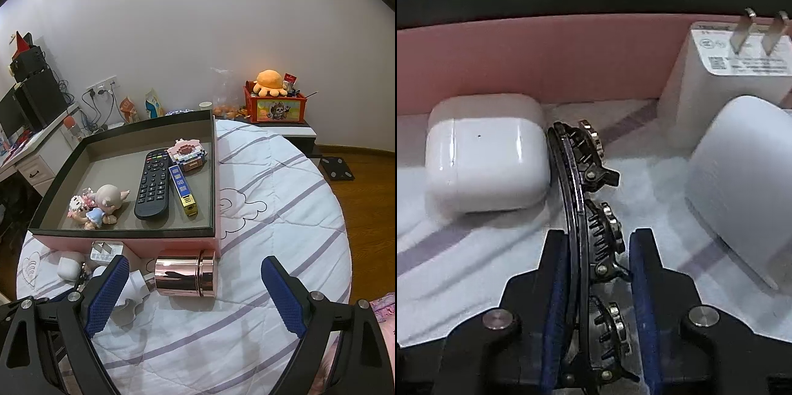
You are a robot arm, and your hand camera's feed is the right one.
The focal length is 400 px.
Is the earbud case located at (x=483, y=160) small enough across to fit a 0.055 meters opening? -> Yes.
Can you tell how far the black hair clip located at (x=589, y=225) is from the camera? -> Roughly 0.121 meters.
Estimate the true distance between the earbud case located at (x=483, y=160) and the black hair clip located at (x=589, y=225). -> Roughly 0.039 meters.
